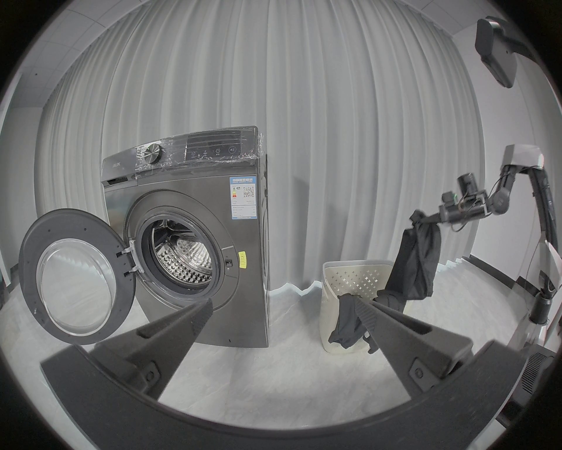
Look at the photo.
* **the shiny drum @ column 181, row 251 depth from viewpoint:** 73.6 cm
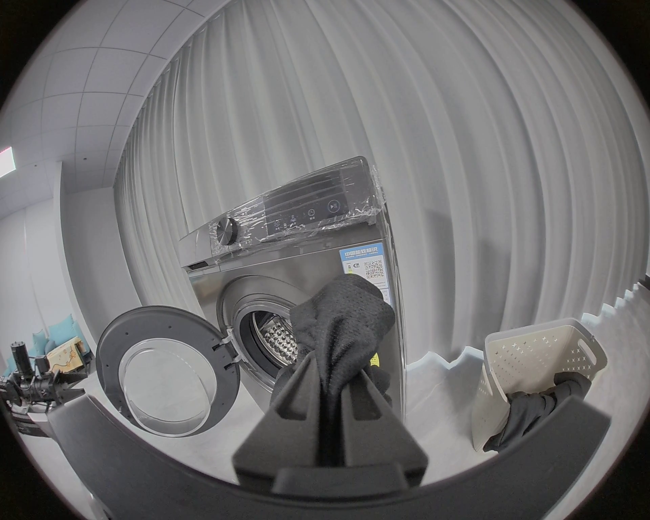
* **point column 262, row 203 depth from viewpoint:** 31.4 cm
